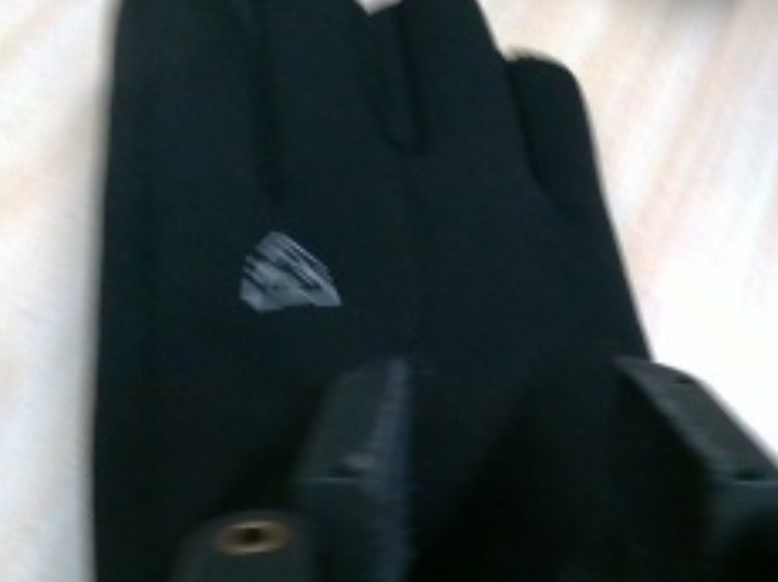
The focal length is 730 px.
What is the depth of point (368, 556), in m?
0.075
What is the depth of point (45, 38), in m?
0.174
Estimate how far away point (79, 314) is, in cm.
14.9
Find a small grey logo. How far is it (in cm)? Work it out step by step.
Position in the image: (291, 274)
Opposite edges: (244, 272), (328, 272)
Size in pixels = 328 - 244 = 84 px
True size: about 1.6 cm
Depth = focal length * true size / size in pixels = 730 * 1.6 / 84 = 13.9 cm
